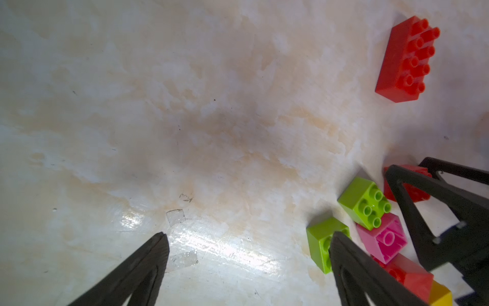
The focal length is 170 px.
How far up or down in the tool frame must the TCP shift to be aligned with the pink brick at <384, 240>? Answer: 6.3 cm down
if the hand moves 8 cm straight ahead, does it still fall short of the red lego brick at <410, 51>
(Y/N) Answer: Y
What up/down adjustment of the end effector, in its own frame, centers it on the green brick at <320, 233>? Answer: 4.5 cm down
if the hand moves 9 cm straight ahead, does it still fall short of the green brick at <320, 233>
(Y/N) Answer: N
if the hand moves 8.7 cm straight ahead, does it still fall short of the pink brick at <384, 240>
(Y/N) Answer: N
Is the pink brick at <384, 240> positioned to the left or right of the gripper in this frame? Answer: right
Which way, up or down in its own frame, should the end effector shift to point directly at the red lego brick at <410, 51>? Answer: up
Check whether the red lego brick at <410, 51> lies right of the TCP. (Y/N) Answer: Y
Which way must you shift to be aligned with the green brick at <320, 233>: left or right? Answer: right
